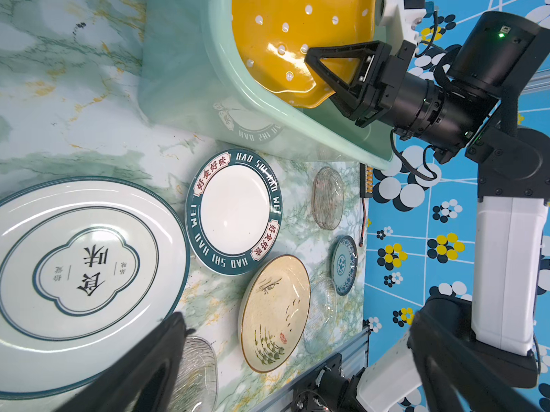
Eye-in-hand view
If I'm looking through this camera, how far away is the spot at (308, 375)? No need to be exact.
Its depth is about 532 mm.
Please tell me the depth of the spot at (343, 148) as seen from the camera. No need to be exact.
About 244 mm.
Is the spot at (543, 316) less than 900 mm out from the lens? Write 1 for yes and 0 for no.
1
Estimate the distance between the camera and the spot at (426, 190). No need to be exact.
729 mm, roughly.
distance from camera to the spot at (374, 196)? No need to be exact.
Maybe 845 mm.
